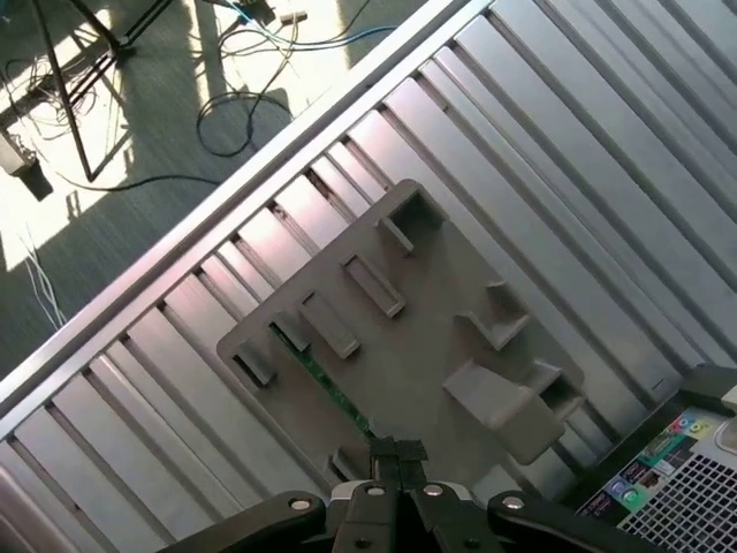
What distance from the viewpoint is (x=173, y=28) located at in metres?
1.203

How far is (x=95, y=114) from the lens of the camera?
3.917 ft

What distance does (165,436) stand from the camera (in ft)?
1.182

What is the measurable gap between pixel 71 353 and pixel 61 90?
0.994m

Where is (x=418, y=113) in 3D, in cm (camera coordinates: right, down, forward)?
(4.2, -13.8, 37.0)

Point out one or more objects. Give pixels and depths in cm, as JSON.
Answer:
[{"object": "grey holder tray", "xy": [432, 346], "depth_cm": 35.7}]

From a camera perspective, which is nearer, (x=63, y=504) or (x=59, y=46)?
(x=63, y=504)

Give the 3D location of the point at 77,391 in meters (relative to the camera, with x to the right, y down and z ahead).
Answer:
(-0.230, 0.086, 0.360)

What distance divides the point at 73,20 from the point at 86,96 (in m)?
0.202

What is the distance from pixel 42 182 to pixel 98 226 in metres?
0.191

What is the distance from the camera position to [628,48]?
0.373m

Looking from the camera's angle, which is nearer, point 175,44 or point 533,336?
point 533,336

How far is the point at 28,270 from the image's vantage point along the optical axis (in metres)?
1.188

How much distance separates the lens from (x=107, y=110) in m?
1.195

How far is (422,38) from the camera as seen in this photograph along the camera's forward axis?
0.374m

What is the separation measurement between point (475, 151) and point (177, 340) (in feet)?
0.928

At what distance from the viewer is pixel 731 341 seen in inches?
14.43
